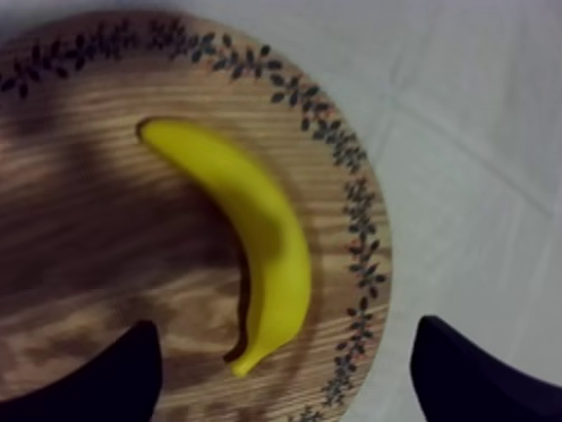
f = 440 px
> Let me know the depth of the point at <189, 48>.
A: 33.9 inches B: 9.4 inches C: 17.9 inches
B: 9.4 inches
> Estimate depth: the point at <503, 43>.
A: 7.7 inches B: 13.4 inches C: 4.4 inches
B: 13.4 inches
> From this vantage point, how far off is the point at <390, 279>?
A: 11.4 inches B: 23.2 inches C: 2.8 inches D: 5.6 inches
A: 11.4 inches
